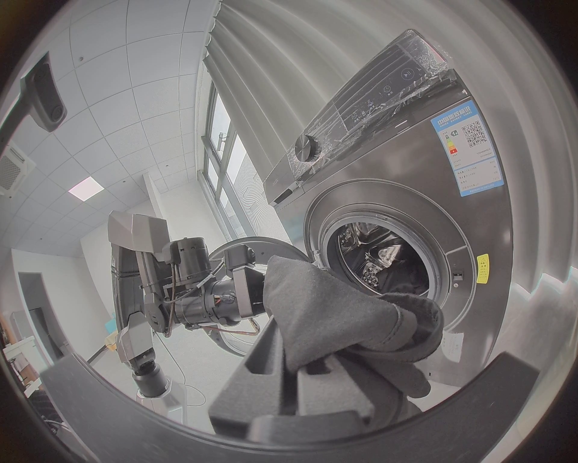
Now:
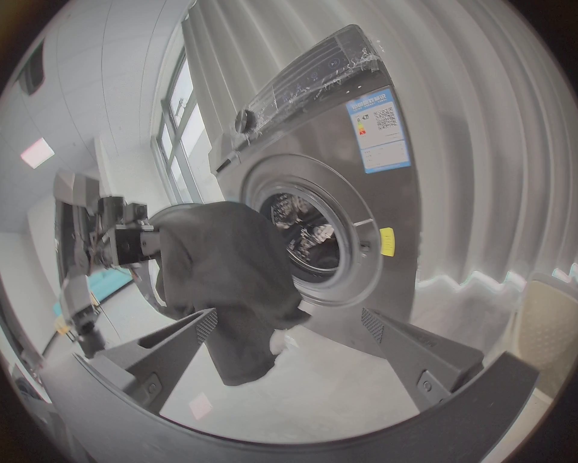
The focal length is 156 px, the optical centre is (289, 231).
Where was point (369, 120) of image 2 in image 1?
[458, 137]
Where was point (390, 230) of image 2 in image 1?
[486, 256]
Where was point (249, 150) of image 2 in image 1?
[315, 178]
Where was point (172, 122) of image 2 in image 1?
[216, 156]
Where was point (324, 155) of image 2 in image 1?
[411, 179]
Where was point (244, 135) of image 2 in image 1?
[307, 163]
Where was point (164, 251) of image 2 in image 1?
moved
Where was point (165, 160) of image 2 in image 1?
[213, 191]
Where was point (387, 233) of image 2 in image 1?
[483, 259]
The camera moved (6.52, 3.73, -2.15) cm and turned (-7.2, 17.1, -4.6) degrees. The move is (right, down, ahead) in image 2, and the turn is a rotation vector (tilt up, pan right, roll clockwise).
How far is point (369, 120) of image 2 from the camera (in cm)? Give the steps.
Same point in image 1: (458, 137)
Lens distortion: too large to triangulate
Depth ≈ 17.5 cm
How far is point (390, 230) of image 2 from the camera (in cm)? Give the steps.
Same point in image 1: (486, 256)
Lens distortion: too large to triangulate
Depth ≈ 23.0 cm
